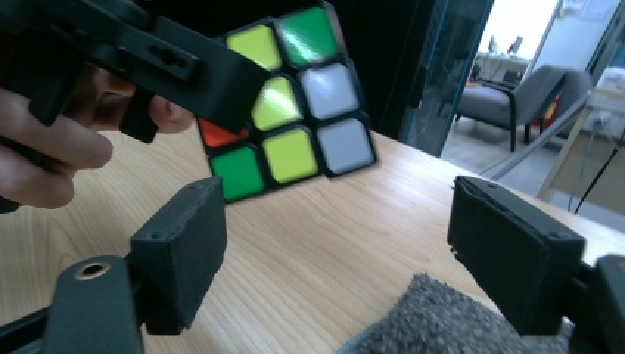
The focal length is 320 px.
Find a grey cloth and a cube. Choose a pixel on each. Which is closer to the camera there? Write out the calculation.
Grey cloth: pixel (435, 316), depth ≈ 16.0 cm
Cube: pixel (292, 133), depth ≈ 8.9 cm
Compare the depths: 8.9 < 16.0
Answer: cube
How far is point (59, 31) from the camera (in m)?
0.082
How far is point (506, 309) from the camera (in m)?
0.088
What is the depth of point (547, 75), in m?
2.825
